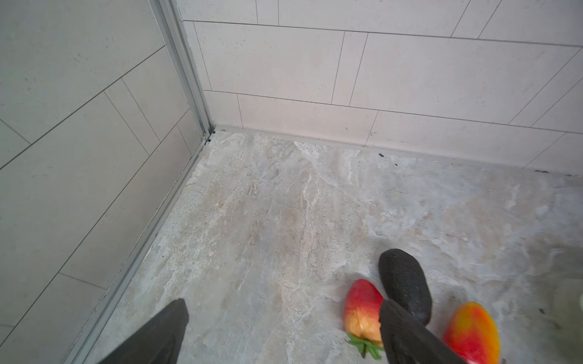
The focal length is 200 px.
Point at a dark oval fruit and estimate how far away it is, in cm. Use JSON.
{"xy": [404, 281], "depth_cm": 26.1}
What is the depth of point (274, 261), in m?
0.307
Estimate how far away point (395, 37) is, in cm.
33.5
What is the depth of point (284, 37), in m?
0.364
